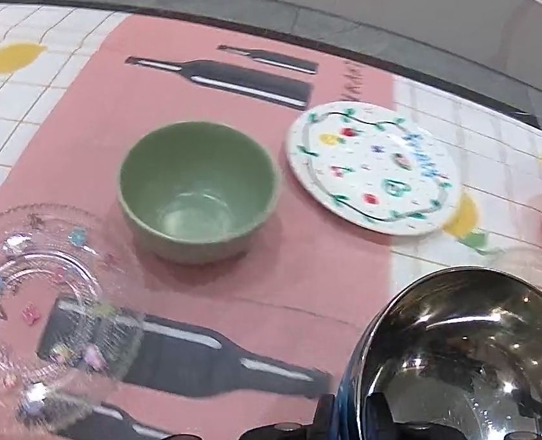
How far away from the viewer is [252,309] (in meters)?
0.294

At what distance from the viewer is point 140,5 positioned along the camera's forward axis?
4.193 feet

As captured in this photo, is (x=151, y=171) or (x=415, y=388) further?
(x=151, y=171)

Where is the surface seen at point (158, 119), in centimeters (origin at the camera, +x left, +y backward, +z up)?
(9.4, -38.4, 8.4)

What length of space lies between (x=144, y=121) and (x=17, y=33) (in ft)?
0.735

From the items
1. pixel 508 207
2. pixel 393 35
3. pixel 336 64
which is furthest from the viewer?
pixel 393 35

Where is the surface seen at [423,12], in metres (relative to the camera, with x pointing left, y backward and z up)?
(-0.443, -1.349, 0.665)

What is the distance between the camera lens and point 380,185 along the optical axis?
0.376m

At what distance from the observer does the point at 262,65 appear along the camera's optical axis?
17.82 inches

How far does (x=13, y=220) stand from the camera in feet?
0.991

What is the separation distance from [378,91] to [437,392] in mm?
348

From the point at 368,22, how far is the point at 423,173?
3.906 feet

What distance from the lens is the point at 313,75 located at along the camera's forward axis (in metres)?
0.456

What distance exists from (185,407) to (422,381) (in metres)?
0.135

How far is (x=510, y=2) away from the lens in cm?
124.3

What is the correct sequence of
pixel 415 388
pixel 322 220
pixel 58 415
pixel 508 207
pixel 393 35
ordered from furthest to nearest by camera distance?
1. pixel 393 35
2. pixel 508 207
3. pixel 322 220
4. pixel 58 415
5. pixel 415 388

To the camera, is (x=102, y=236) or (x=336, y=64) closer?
(x=102, y=236)

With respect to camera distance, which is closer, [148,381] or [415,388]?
[415,388]

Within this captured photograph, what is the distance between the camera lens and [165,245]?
0.853 ft

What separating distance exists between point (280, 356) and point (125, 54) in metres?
0.324

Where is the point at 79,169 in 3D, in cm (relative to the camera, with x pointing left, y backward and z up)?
(14.5, -34.1, 4.1)

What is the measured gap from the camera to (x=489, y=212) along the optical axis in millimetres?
390

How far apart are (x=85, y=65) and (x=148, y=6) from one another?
1005mm
